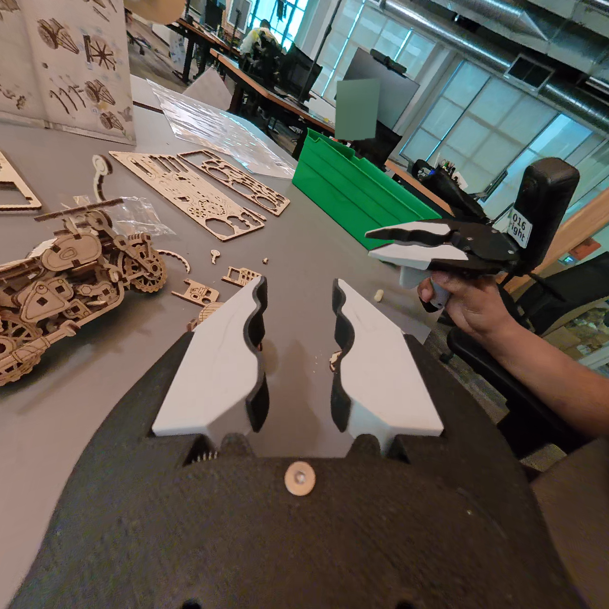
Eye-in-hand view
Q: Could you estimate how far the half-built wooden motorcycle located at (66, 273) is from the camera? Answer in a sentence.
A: The depth is 5.3 inches.
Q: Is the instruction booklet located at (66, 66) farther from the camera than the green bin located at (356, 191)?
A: Nope
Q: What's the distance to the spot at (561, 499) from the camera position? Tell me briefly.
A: Approximately 7.3 inches.
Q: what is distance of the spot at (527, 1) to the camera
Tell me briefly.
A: Roughly 128.2 inches from the viewpoint.
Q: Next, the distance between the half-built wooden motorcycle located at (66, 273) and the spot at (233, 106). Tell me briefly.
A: Close to 105.5 inches.
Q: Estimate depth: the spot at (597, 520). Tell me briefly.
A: About 6.4 inches.
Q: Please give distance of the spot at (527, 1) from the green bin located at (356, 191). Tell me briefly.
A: approx 211.1 inches
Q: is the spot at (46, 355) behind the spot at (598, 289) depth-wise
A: Nope
